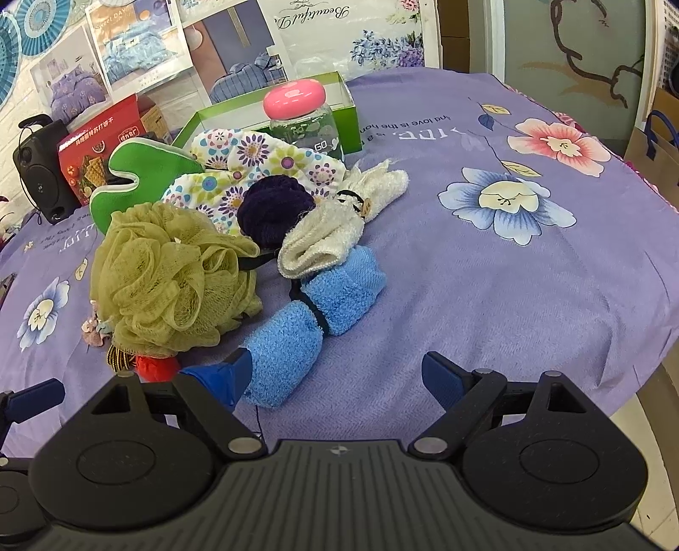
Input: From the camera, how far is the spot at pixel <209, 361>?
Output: About 8.7 inches.
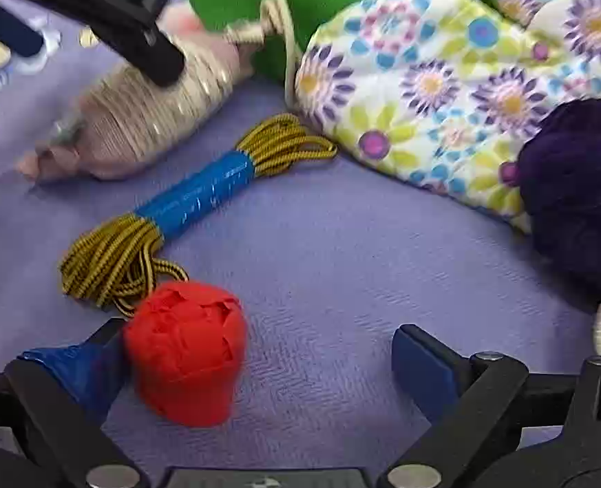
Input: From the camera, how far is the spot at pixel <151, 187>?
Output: About 8.4 inches.
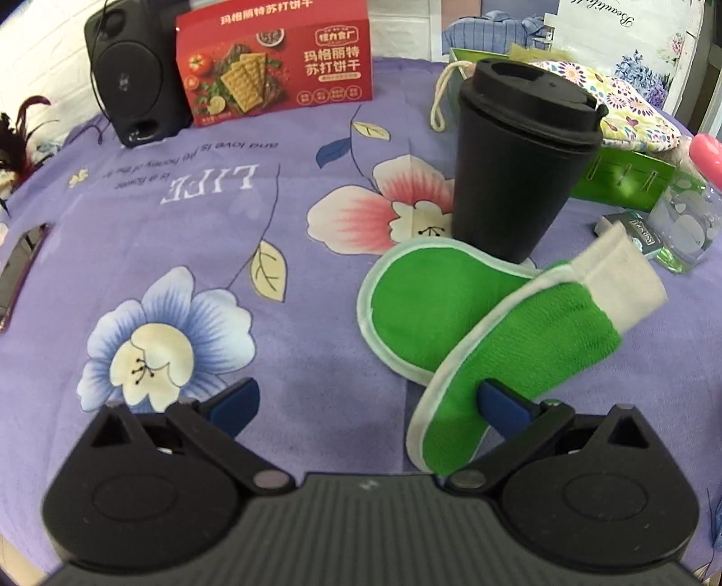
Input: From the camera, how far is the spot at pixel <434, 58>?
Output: About 16.1 inches.
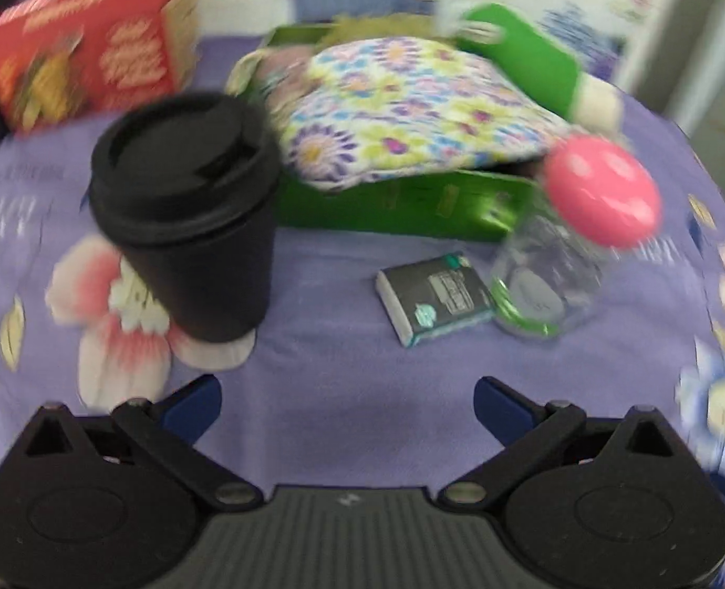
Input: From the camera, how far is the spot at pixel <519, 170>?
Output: About 9.3 inches.
